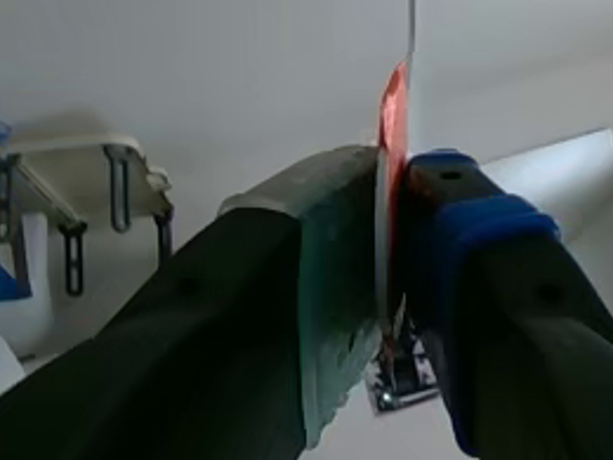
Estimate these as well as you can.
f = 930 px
How far away does point (588, 222) sit from the point where this was shot (m)? Roughly is fine.
2.9m
How far is point (583, 126) from me, looking through this camera (m)? Roughly is fine.
2.5m
Which sits in front relative to the camera, point (281, 67) or point (468, 130)?
Point (281, 67)
What's the distance to point (232, 76) from the camera position (m)? Roughly is fine.
2.2m
Point (232, 76) from point (602, 27), distance (m)? Roughly is fine.
1.0m
So how far away from us is point (152, 201) in this picture (m)? Roughly is fine.
2.4m
